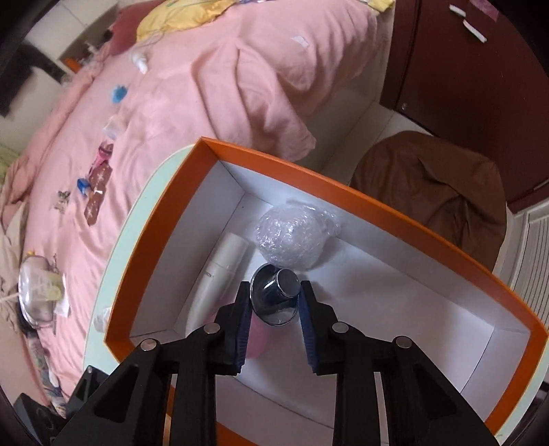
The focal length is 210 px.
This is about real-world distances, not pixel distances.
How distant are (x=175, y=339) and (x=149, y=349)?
0.250 ft

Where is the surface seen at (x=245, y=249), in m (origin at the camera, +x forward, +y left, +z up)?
(0.133, 0.018, -0.010)

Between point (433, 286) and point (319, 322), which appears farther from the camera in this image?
point (433, 286)

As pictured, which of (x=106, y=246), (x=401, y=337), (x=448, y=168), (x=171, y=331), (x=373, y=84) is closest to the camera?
(x=401, y=337)

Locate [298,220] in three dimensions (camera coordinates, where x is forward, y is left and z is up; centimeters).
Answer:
(10.3, -1.2, 0.6)

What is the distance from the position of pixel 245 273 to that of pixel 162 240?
0.196 ft

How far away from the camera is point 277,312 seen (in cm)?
11.4

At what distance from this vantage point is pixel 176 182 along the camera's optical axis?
0.295 ft

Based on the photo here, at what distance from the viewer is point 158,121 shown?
27.1 cm

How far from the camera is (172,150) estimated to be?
0.833ft

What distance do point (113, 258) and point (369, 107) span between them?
37.27 inches

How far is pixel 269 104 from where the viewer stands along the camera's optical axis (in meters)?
0.256

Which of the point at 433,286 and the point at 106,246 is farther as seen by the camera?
the point at 106,246

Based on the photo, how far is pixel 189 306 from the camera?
13.2cm

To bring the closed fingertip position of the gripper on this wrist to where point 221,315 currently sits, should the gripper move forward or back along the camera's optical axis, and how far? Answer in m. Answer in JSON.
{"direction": "back", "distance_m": 0.040}

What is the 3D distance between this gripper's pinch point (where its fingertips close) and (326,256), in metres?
0.039

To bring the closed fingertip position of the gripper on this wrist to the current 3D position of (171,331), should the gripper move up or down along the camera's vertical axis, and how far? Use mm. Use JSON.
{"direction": "down", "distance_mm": 36}

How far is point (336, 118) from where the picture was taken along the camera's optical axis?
0.533m

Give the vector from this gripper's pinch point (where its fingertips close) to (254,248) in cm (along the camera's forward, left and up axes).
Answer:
(1.1, 1.4, 2.6)

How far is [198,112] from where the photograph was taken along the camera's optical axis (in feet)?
0.818

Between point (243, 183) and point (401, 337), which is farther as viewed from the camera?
point (243, 183)

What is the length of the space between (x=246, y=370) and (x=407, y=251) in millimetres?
125

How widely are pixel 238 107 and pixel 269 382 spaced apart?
305 millimetres

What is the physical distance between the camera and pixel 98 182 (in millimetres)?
288

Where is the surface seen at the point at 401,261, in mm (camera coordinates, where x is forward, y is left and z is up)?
(101, -70, -16)

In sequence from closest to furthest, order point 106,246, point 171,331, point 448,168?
1. point 171,331
2. point 106,246
3. point 448,168

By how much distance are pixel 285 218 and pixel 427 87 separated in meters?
0.796
